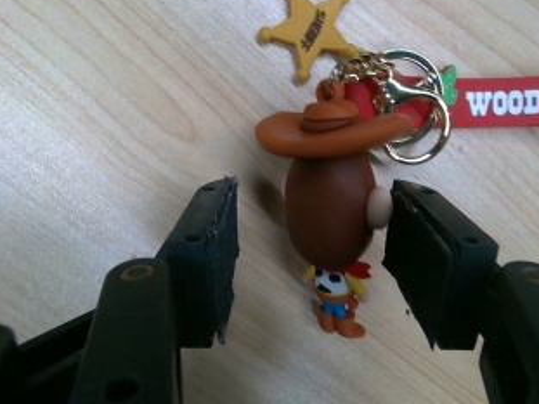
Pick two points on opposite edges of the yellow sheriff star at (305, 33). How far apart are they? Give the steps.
True span: about 2.3 cm
Edge pixels: (261, 39), (336, 29)
Span in the image = sqrt((336 - 261)^2 + (39 - 29)^2) = 76 px
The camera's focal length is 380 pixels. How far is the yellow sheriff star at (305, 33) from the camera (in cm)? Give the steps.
Distance = focal length * true span / span in the image = 380 * 2.3 / 76 = 11.5 cm
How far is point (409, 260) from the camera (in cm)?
8.4
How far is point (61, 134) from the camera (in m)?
0.107
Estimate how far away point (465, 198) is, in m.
0.133
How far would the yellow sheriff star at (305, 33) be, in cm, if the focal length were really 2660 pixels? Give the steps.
Distance = focal length * true span / span in the image = 2660 * 2.3 / 76 = 80.5 cm
